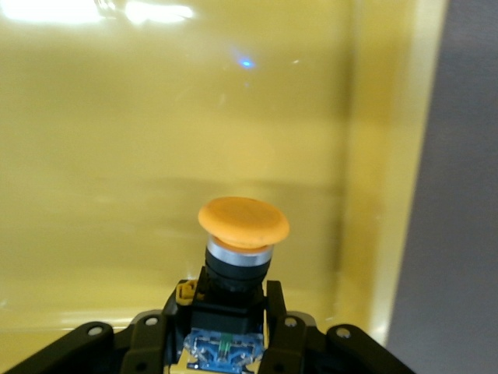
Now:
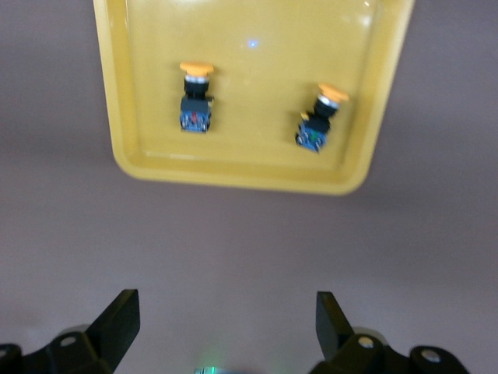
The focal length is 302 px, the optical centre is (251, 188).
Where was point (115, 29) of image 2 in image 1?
out of view
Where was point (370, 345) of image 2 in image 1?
on the gripper
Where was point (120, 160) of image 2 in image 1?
out of view
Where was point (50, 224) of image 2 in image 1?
out of view
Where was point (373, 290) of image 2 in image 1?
out of view
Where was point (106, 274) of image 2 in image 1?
out of view
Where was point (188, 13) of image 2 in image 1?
out of view
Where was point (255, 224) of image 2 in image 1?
out of view
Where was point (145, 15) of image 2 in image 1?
out of view
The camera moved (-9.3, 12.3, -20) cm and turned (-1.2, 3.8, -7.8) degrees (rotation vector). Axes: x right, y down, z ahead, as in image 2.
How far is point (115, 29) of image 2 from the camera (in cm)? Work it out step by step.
In image 1: out of view, so can't triangulate
Depth ≈ 33.4 cm
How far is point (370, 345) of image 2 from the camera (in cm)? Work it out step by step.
In image 1: it moves with the camera, so can't triangulate
Depth ≈ 10.1 cm
